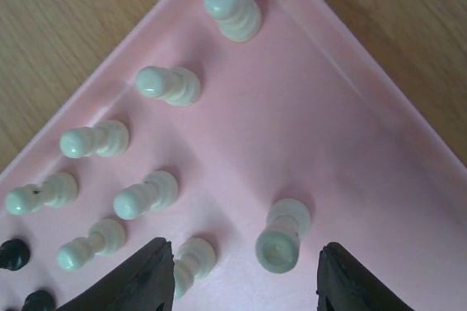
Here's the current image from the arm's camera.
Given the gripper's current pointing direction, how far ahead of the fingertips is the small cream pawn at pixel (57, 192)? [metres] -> Around 0.045 m to go.
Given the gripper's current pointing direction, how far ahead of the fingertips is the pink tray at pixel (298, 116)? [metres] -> Around 0.041 m to go.
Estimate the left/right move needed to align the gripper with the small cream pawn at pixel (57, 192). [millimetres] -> My estimate is 85 mm to the left.
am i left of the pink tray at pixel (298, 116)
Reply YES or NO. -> YES
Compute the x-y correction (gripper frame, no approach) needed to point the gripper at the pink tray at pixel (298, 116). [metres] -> It's 0.018 m to the right and 0.029 m up.
